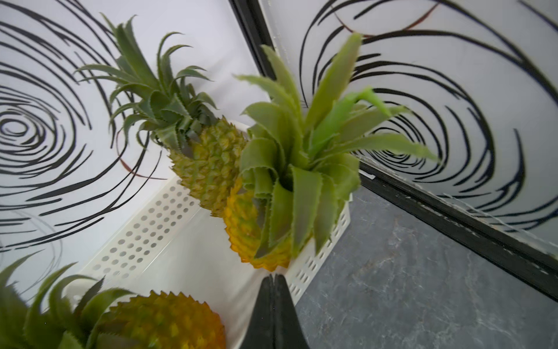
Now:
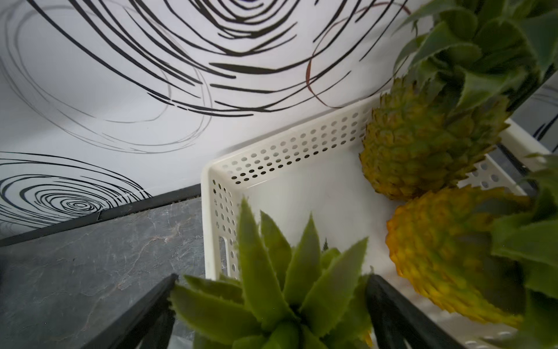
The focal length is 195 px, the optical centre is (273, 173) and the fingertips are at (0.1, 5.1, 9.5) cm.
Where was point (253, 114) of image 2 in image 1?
[103, 217]
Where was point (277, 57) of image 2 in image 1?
[89, 169]
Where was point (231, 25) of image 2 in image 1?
[28, 168]
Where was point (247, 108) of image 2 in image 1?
[93, 215]
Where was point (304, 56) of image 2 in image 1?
[112, 158]
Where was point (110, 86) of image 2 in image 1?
out of view
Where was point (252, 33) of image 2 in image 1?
[52, 165]
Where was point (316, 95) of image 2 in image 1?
[149, 177]
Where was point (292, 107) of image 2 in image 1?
[136, 194]
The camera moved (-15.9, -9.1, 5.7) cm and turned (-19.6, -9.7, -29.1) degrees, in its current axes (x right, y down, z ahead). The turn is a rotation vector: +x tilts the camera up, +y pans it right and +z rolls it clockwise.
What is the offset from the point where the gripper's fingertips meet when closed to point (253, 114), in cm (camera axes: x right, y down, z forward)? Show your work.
Same point in image 1: (103, 217)
Lens distortion: small
With the camera's turn undone = (103, 217) rotated by (19.6, 9.7, 29.1) degrees = (162, 77)
Parallax in x = 162 - 253 = -91 px
Pixels from centre = 162 - 273 = -111 px
Depth = (focal length * move right - pixels from centre * move ahead) / parallax = (195 * (-15.9) - (-111) * 5.7) / (-91) = (-3100.5 - (-632.7)) / (-91) = -2467.8 / (-91) = 27.1 cm
Right of the camera ≈ -2.8 cm
Down from the camera ≈ -7.7 cm
From the fingertips = (right, down, depth) - fingertips = (-2.8, -7.7, 27.1) - (0.1, 5.1, 9.5) = (-2.9, -12.8, 17.6) cm
Between the fingers? no
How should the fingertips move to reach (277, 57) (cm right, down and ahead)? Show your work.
Same point in image 1: (89, 169)
Lens distortion: small
With the camera's turn undone = (89, 169) rotated by (19.6, 9.7, 29.1) degrees = (163, 22)
Parallax in x = 163 - 277 = -114 px
Pixels from centre = 163 - 273 = -110 px
Depth = (focal length * move right - pixels from centre * move ahead) / parallax = (195 * (-15.9) - (-110) * 5.7) / (-114) = (-3100.5 - (-627)) / (-114) = -2473.5 / (-114) = 21.7 cm
Right of the camera ≈ 0.5 cm
Down from the camera ≈ -12.1 cm
From the fingertips = (right, down, depth) - fingertips = (0.5, -12.1, 21.7) - (0.1, 5.1, 9.5) = (0.4, -17.2, 12.2) cm
Between the fingers? no
